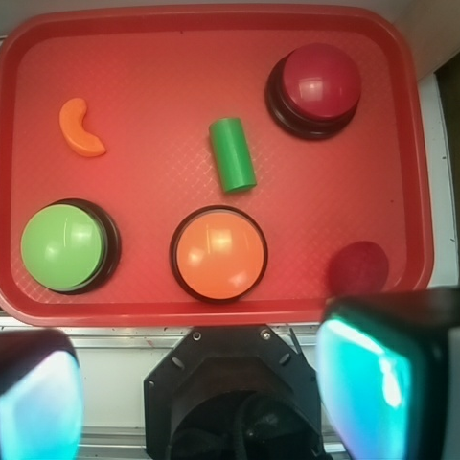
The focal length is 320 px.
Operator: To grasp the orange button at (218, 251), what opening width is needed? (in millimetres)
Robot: 84 mm.
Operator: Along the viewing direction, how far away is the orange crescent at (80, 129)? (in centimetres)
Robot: 31.2 cm.
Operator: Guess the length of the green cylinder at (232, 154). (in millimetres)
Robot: 69 mm.
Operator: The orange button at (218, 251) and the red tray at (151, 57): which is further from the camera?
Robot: The red tray.
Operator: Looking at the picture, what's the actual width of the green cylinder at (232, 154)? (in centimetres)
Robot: 3.2 cm.
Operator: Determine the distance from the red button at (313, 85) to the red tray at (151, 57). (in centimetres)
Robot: 16.8 cm.
